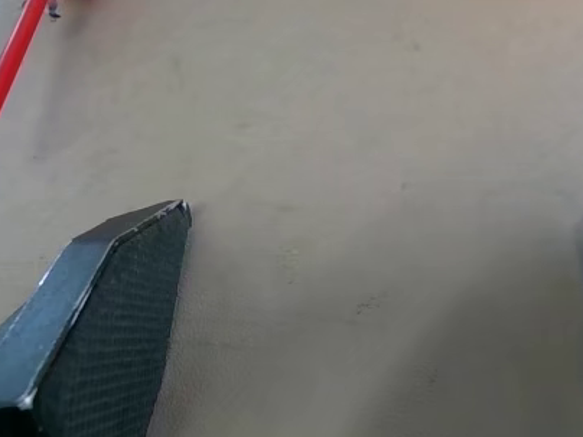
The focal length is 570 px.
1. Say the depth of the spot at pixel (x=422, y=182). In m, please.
0.110 meters.
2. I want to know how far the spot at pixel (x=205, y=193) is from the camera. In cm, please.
11.2 centimeters.
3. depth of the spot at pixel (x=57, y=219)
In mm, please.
110 millimeters.
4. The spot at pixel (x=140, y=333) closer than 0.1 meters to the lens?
Yes.
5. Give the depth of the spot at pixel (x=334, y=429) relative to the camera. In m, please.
0.086 meters.
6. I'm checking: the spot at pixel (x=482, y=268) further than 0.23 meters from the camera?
No.
